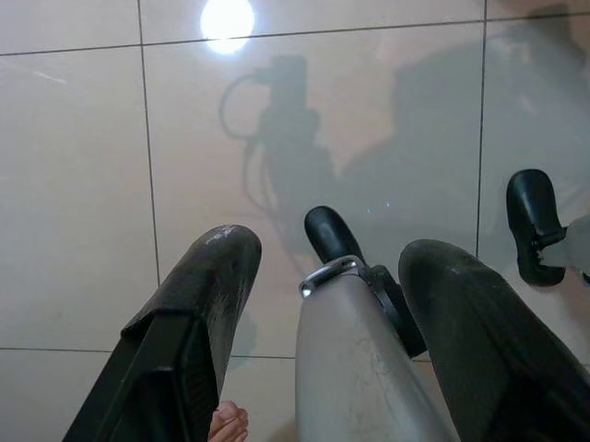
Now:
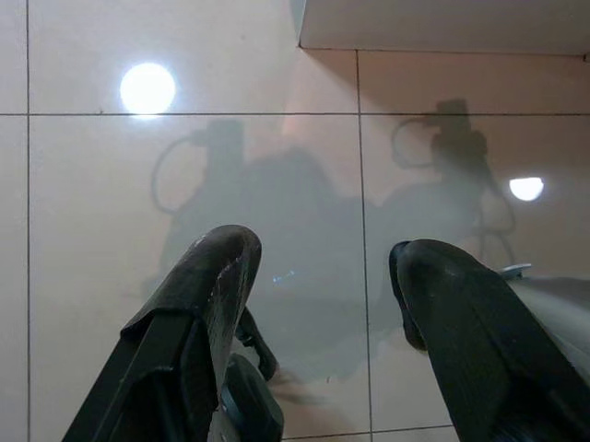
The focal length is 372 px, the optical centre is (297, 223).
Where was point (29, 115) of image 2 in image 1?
[143, 45]
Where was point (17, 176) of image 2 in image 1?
[136, 107]
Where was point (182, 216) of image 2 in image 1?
[289, 143]
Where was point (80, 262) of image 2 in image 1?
[195, 189]
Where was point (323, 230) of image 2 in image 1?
[434, 157]
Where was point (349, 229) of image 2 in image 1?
[464, 156]
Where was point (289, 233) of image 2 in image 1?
[397, 160]
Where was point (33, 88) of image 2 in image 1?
[144, 17]
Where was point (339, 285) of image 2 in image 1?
[449, 216]
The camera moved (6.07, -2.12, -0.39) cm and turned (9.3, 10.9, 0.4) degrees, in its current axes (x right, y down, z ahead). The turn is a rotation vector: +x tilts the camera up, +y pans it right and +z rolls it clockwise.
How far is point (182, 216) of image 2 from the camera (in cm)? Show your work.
Match in image 1: (289, 143)
Lens distortion: small
With the camera's turn undone = (289, 143) rotated by (-9.3, -10.9, -0.4) degrees = (217, 204)
Disparity in x = 217 - 182 = 35 px
Pixels from centre = 217 - 297 = -80 px
Depth = (focal length · move right - pixels from centre · move ahead) / disparity = (372 · 6.07 - (-80) · (-0.39)) / 35 = (2258.04 - 31.2) / 35 = 2226.84 / 35 = 63.6 cm
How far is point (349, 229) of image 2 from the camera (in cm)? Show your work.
Match in image 1: (464, 156)
Lens distortion: small
With the camera's turn undone = (464, 156) rotated by (-9.3, -10.9, -0.4) degrees = (383, 219)
Disparity in x = 383 - 349 = 34 px
Pixels from centre = 383 - 297 = 86 px
Depth = (focal length · move right - pixels from centre · move ahead) / disparity = (372 · 6.07 - 86 · (-0.39)) / 34 = (2258.04 - (-33.54)) / 34 = 2291.58 / 34 = 67.4 cm
